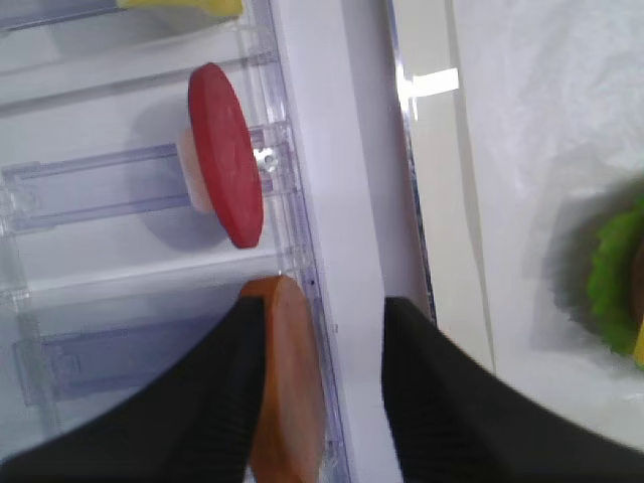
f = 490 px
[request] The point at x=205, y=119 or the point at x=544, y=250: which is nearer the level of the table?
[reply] The point at x=544, y=250.
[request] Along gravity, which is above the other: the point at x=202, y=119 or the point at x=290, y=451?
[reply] The point at x=290, y=451.
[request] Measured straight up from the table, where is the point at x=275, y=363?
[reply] 9.2 centimetres.
